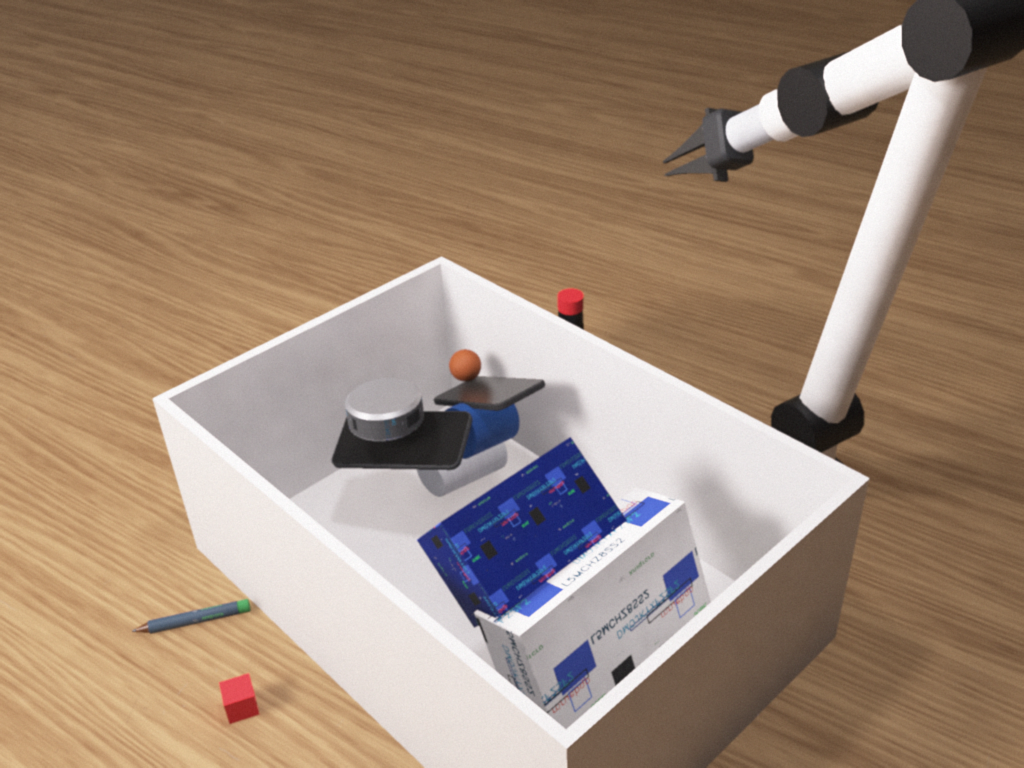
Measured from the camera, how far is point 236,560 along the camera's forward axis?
3.815ft

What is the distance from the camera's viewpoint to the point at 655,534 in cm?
99.5

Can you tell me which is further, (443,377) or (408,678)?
(443,377)

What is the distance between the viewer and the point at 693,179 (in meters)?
1.98

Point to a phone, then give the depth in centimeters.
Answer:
(490,392), 123.1 centimeters

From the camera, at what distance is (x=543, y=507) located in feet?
3.22

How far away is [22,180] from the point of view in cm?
208.4

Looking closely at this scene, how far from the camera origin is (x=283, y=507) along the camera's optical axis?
3.226 feet

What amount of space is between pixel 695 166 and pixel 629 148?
86.1cm

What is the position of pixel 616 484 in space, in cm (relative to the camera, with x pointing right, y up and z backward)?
(12.3, -11.8, -126.3)

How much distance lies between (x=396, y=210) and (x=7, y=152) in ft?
2.90

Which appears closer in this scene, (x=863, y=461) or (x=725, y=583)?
(x=725, y=583)

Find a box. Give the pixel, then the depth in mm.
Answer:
(522, 532), 963 mm

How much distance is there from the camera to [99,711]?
1076 mm

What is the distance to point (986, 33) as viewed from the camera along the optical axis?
85.2 cm

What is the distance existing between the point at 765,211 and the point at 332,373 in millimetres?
925

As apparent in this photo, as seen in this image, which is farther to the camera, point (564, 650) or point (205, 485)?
point (205, 485)

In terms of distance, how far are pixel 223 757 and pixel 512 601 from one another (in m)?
0.34

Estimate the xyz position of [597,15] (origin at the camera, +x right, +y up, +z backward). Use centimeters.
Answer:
(21.8, 94.1, -274.5)
